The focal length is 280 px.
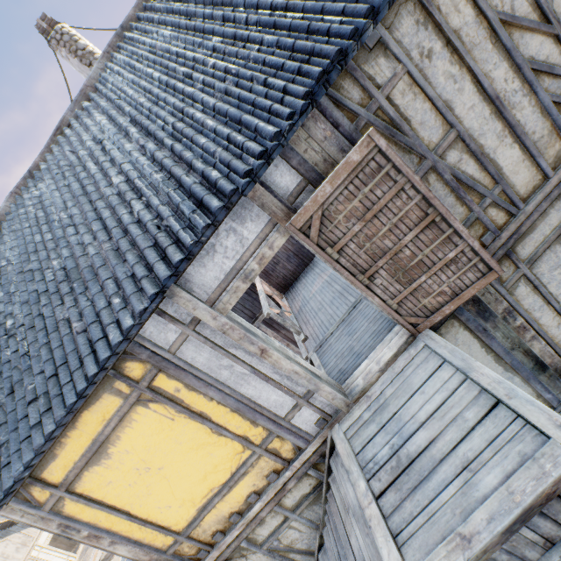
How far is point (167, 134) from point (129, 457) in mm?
3944

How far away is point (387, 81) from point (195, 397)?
4112mm

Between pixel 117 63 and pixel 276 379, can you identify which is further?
pixel 117 63

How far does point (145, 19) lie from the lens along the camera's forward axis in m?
4.41

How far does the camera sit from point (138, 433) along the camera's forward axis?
3.48m

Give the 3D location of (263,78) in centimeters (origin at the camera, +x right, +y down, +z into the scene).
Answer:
(-15, -177, 246)

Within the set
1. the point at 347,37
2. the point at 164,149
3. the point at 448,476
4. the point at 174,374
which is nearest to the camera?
the point at 347,37

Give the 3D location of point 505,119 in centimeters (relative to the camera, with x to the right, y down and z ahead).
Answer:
(250, -179, 312)

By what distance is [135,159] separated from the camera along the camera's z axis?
128 inches

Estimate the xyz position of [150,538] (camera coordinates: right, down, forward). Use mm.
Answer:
(-1833, 3635, 3949)

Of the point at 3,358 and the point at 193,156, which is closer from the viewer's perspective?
the point at 193,156

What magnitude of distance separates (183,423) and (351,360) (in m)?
2.60

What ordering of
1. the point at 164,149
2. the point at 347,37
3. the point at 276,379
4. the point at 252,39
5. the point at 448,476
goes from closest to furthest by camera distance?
the point at 347,37 → the point at 448,476 → the point at 252,39 → the point at 164,149 → the point at 276,379

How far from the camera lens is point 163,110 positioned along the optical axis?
131 inches

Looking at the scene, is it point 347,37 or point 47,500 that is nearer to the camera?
point 347,37

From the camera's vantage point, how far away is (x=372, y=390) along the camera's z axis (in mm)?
3629

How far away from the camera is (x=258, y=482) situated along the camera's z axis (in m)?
3.97

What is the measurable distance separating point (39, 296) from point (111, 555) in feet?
27.7

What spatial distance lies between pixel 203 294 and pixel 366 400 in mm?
2451

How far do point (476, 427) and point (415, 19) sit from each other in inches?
152

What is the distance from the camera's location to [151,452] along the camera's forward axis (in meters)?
3.58

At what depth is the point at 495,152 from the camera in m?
3.21

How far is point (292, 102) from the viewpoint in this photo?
223 centimetres
